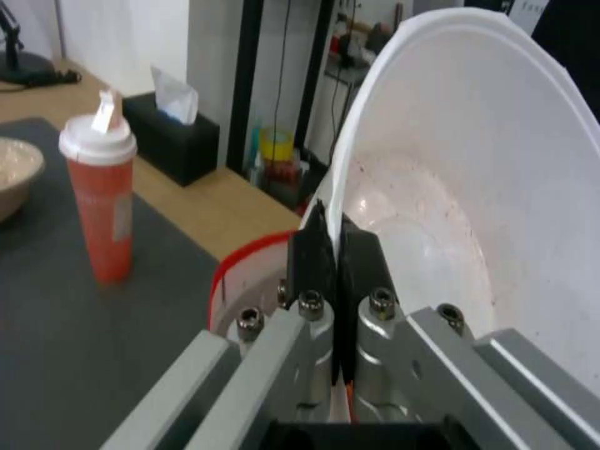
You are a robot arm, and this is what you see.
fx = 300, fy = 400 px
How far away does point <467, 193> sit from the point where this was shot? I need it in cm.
21.1

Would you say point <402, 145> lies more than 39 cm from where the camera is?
No

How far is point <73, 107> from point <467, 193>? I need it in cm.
99.1

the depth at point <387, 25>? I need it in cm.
240.1

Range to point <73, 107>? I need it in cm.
82.7

